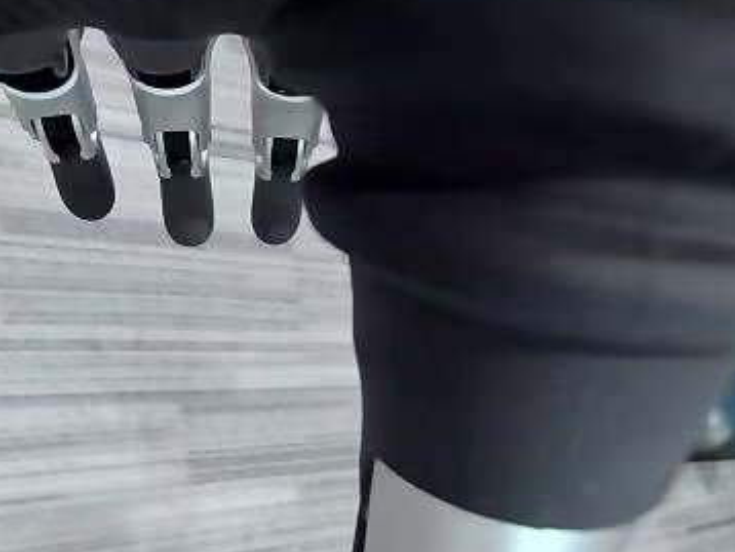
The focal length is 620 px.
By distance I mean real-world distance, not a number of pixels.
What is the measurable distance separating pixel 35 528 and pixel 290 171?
50.3 centimetres

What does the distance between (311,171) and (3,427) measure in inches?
21.99

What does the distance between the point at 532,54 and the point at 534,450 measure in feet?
0.138

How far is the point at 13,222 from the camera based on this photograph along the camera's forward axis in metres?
0.563

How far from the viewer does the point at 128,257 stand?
2.031 ft

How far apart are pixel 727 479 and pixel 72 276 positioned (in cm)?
110.6

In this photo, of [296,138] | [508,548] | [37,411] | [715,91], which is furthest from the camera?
[37,411]

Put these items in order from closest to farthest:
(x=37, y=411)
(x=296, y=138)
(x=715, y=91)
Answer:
(x=715, y=91)
(x=296, y=138)
(x=37, y=411)

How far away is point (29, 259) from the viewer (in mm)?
563

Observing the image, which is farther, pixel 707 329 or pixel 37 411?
pixel 37 411

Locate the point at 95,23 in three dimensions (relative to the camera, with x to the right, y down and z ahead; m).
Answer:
(-0.037, -0.034, 0.084)

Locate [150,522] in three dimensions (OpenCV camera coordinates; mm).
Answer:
(-209, 237, 564)

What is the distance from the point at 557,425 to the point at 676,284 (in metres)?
0.020

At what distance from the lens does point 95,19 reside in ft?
0.272

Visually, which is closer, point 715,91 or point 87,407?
point 715,91

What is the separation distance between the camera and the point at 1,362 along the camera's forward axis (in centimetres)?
52.6

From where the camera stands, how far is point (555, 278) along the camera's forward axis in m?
0.062

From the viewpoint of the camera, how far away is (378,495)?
0.277 ft

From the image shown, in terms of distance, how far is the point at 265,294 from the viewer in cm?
70.2

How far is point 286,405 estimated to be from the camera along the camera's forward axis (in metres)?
0.680

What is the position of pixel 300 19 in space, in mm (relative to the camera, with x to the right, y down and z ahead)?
(-7, -27, 68)

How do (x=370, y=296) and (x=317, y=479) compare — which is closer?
(x=370, y=296)

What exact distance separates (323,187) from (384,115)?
12mm
